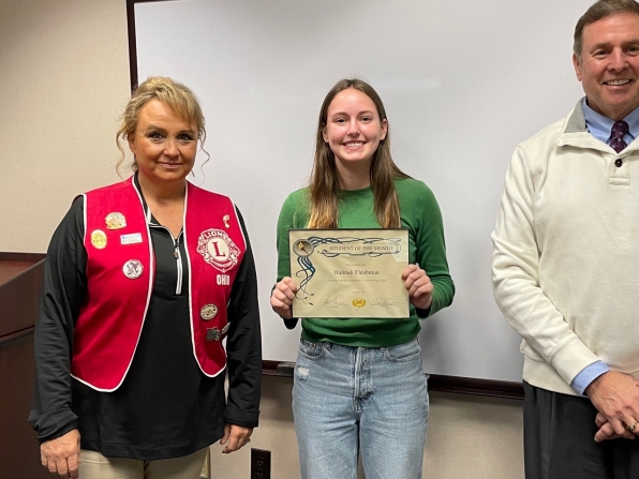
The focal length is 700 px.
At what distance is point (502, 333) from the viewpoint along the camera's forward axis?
80.8 inches

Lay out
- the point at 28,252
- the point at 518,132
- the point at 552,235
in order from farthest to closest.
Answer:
the point at 28,252 → the point at 518,132 → the point at 552,235

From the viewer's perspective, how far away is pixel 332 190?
69.6 inches

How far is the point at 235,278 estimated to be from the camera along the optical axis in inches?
68.1

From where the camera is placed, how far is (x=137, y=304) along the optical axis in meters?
1.60

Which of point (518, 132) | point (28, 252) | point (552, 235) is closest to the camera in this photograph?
point (552, 235)

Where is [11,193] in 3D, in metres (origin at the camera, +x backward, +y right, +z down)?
(-2.80, -1.20, -0.18)

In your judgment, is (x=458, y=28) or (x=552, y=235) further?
(x=458, y=28)

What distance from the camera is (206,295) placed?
165cm

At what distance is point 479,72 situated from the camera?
1.99 m

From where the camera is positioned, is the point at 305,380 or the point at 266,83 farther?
the point at 266,83

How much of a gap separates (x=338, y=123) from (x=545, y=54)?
677 millimetres

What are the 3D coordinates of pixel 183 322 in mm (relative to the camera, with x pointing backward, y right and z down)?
(-1630, -307, 186)

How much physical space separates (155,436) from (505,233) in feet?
3.01

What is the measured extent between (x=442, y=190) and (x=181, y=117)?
0.85m

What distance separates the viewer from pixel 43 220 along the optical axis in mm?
2761

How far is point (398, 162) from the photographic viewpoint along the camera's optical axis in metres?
2.12

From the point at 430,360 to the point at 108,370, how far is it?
0.97 meters

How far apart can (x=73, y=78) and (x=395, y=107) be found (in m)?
1.28

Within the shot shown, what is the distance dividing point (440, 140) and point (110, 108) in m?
1.25

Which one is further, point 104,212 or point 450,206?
point 450,206

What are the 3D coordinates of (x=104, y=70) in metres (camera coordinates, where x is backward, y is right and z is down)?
(-2.58, -0.79, -0.62)

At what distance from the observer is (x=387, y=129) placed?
1753mm
